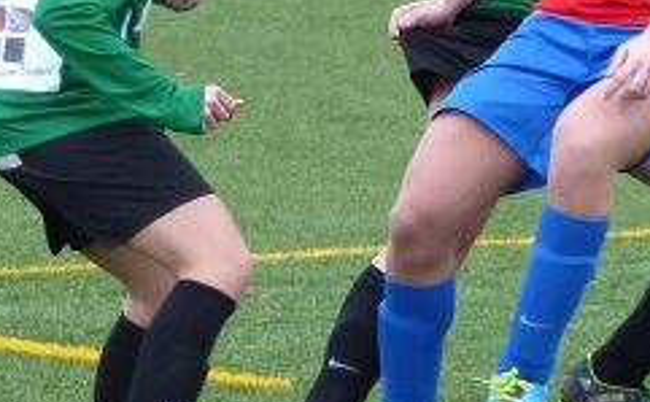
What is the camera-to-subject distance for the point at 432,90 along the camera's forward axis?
12841 mm

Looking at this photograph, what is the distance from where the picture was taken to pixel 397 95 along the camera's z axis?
2193cm

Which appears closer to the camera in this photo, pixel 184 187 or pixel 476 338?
pixel 184 187

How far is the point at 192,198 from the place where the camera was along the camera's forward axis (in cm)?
1090

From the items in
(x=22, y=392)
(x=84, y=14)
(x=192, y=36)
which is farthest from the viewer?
(x=192, y=36)

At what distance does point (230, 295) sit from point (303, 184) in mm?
7712

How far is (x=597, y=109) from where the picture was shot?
36.7ft

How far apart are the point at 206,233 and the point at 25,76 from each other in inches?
16.5

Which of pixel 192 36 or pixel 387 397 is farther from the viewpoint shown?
pixel 192 36

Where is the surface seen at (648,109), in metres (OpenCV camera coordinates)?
(0.58, -0.17, 11.22)

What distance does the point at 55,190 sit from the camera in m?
10.9

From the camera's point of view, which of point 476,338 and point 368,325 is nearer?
point 368,325

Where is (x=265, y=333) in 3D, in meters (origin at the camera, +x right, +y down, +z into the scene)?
(-0.14, 0.31, 14.73)

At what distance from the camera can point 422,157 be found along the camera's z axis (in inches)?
451

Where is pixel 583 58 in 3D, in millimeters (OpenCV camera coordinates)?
(479, -265, 11503)

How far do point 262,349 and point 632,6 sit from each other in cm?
303

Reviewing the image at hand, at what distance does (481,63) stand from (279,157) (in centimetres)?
701

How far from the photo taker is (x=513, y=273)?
1613 cm

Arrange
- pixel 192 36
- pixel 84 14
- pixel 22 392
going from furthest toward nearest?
pixel 192 36 > pixel 22 392 > pixel 84 14

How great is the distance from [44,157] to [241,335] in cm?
383

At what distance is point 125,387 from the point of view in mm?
11361

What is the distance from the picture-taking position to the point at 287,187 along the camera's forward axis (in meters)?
18.5

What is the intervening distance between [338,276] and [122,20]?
5195mm
